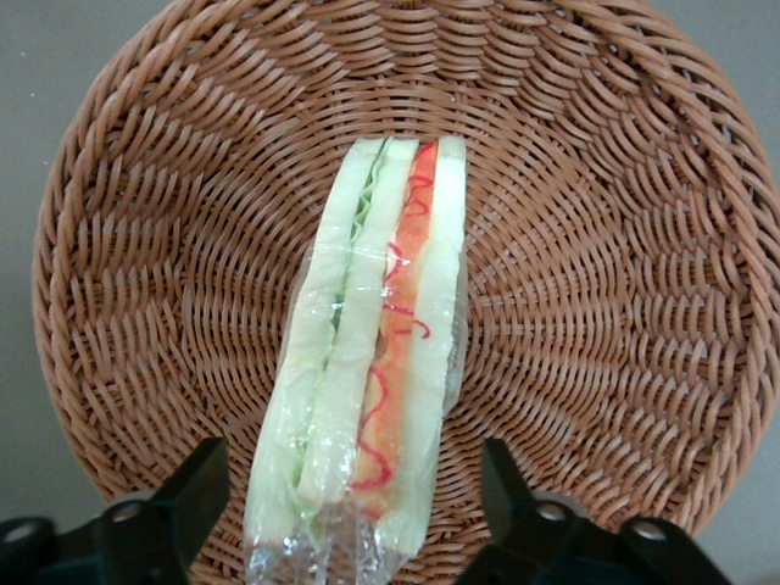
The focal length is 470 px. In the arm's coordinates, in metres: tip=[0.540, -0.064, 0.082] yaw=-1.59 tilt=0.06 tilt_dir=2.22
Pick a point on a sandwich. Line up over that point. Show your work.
Sandwich: pixel (365, 352)
Where the gripper would land: (358, 450)
Error right in the picture ~ 0.005 m
Error up in the picture ~ 0.041 m
Picture right, in the arm's axes = (cos(yaw), sin(yaw)) = (cos(-1.59), sin(-1.59)) = (-0.019, -1.000)
Picture up, in the arm's axes = (-sin(yaw), cos(yaw)) = (1.000, -0.019)
Move = error right * picture right + error up * picture up = 0.005 * (-0.019, -1.000) + 0.041 * (1.000, -0.019) = (0.041, -0.006) m
Goal = tip + move = (0.540, -0.064) + (0.041, -0.006) = (0.581, -0.070) m
Distance to move = sqrt(0.041**2 + (-0.006)**2) = 0.041 m
Already lined up (within 0.02 m)? 0.041 >= 0.02, so no
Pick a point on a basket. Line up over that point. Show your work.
Basket: pixel (609, 280)
Where the gripper would land: (358, 450)
Error right in the picture ~ 0.109 m
Error up in the picture ~ 0.047 m
Picture right, in the arm's axes = (cos(yaw), sin(yaw)) = (cos(-1.59), sin(-1.59)) = (-0.019, -1.000)
Picture up, in the arm's axes = (-sin(yaw), cos(yaw)) = (1.000, -0.019)
Move = error right * picture right + error up * picture up = 0.109 * (-0.019, -1.000) + 0.047 * (1.000, -0.019) = (0.045, -0.110) m
Goal = tip + move = (0.540, -0.064) + (0.045, -0.110) = (0.585, -0.174) m
Distance to move = sqrt(0.045**2 + (-0.110)**2) = 0.119 m
Already lined up (within 0.02 m)? 0.119 >= 0.02, so no
